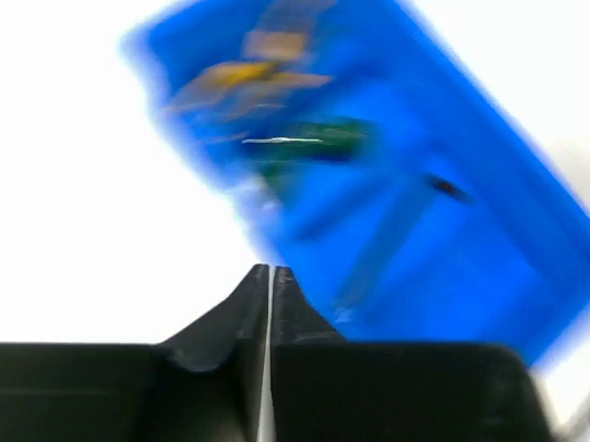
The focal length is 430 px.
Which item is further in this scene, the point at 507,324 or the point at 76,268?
the point at 507,324

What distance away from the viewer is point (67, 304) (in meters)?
0.317

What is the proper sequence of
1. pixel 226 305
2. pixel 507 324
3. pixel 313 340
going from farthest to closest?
pixel 507 324
pixel 226 305
pixel 313 340

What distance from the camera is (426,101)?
37.1 centimetres

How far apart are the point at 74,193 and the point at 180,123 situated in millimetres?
101

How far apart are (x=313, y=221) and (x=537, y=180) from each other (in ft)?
0.565

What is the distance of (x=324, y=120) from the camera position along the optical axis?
1.234 ft

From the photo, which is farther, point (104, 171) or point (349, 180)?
point (349, 180)

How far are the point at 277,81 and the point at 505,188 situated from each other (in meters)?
0.209

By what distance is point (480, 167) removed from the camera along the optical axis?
0.364 metres

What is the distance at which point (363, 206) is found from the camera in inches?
14.51

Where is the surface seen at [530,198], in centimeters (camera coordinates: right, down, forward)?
(18.4, -1.7, 33.7)

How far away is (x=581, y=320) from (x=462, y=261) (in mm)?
98

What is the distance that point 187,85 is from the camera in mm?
353

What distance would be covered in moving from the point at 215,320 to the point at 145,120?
0.986 feet

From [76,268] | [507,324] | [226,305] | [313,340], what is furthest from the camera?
[507,324]

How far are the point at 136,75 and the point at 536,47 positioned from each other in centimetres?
38.7

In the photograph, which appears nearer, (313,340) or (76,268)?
(313,340)

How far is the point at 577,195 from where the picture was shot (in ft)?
1.349

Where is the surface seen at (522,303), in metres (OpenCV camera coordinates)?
(0.197, 0.071, 0.371)

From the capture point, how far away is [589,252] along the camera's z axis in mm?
321

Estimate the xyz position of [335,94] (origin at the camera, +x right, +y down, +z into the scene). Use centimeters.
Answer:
(3.6, -11.3, 38.3)

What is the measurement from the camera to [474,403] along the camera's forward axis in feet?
0.103
